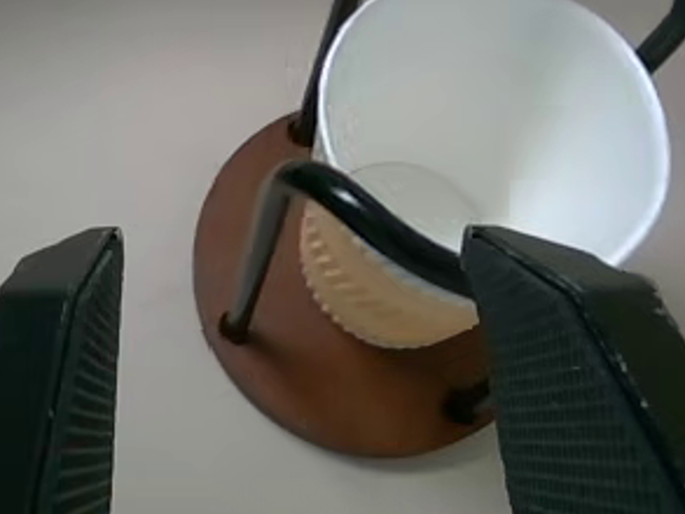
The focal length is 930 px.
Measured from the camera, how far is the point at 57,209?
26.5cm

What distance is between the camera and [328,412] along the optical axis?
0.260 metres

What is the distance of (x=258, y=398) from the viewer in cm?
25.7

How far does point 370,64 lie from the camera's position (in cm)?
21.1

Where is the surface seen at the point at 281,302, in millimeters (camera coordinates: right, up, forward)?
(-18, -13, 267)

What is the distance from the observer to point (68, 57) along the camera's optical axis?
28.1 cm

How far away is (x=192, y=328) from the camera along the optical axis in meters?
0.262

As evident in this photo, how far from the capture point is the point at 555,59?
0.692ft

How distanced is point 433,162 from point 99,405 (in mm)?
189

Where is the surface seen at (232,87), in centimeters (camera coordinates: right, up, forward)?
(-3.4, 5.3, 28.8)

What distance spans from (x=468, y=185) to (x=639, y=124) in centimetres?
6.8

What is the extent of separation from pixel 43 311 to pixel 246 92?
0.721 feet

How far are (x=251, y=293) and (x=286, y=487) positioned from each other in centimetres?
6.0

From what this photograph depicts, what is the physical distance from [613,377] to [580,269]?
0.016 meters

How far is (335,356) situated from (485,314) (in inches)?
6.36

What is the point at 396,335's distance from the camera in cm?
24.4

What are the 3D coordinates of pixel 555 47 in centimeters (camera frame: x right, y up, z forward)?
(4.6, 4.6, 20.9)

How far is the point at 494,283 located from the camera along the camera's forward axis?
0.102 metres
